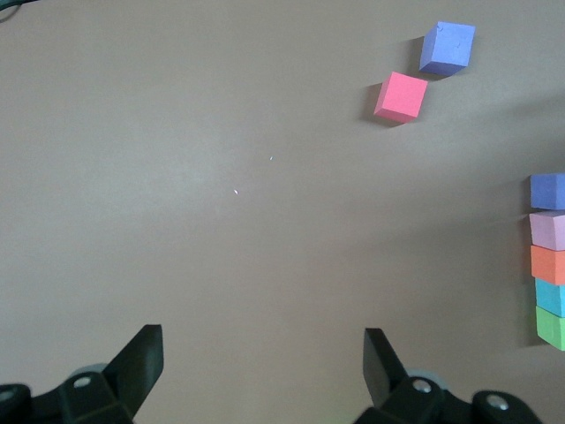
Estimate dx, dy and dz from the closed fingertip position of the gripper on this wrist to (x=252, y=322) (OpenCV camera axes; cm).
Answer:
(-5.4, 14.5, 49.7)

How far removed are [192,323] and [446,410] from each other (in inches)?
24.72

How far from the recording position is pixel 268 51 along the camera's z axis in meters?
0.607

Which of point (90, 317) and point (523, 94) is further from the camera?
point (90, 317)

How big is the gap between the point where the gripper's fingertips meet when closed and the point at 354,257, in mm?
500

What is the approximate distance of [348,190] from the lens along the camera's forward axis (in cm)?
63.0

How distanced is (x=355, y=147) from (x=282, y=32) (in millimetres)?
240

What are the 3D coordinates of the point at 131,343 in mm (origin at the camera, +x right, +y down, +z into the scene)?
(-58, 48, 129)

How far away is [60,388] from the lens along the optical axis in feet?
0.332

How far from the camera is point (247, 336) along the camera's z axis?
665 mm

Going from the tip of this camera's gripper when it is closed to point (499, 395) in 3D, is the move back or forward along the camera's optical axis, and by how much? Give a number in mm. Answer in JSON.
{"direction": "back", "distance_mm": 66}

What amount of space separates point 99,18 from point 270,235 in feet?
1.626

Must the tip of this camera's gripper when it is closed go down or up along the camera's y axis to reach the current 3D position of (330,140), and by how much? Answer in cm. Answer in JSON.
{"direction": "up", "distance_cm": 20.0}

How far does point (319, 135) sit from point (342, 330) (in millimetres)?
373

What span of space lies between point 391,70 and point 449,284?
411 mm

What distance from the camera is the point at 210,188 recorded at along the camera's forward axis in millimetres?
635

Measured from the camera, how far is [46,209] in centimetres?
64.5

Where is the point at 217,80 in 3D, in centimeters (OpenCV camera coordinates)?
(-12.2, -24.3, 61.4)

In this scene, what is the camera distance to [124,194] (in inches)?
25.18

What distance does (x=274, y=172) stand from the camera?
63.0 centimetres

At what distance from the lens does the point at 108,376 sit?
0.372ft

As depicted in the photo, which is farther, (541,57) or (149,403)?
(149,403)

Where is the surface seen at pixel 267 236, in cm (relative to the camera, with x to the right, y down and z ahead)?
(-3.4, 3.8, 64.3)

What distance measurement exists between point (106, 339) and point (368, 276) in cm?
52.8

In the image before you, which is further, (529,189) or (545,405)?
(545,405)
